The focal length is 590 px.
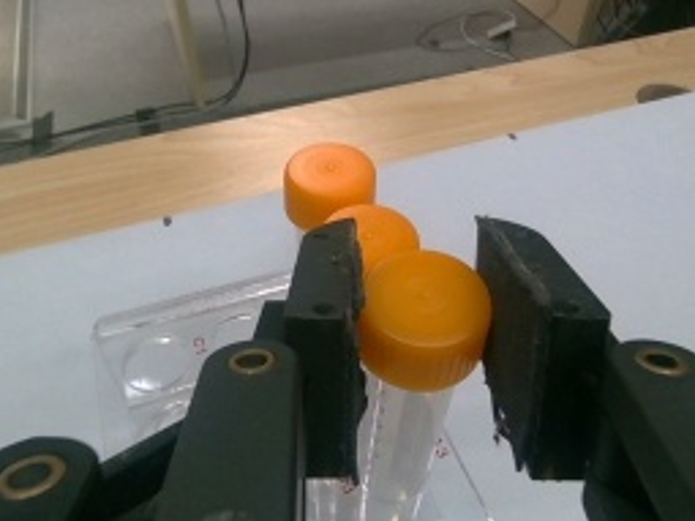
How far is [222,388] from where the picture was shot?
2.66 inches

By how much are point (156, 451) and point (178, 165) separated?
0.31 m

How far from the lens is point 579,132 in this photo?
0.35 metres

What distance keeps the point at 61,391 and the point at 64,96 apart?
160.4cm

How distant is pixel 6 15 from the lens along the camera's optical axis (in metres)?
1.94

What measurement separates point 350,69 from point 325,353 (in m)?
1.72

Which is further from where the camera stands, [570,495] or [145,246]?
[145,246]

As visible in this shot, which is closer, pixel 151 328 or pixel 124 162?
pixel 151 328

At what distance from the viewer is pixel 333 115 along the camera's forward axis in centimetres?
39.5

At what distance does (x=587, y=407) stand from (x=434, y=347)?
2.2cm

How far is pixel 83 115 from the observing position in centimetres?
154.3

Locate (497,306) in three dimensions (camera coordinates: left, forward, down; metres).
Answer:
(-0.024, 0.094, 0.007)

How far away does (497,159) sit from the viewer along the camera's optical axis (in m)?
0.33

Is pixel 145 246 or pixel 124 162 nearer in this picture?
pixel 145 246

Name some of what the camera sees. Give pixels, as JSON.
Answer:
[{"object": "orange-capped clear tube", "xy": [423, 317]}, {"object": "clear plastic rack", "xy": [137, 355]}]

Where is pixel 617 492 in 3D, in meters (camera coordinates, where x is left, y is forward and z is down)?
(-0.033, 0.072, 0.029)

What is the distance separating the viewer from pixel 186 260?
27.7cm

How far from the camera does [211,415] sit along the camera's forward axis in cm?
6.3
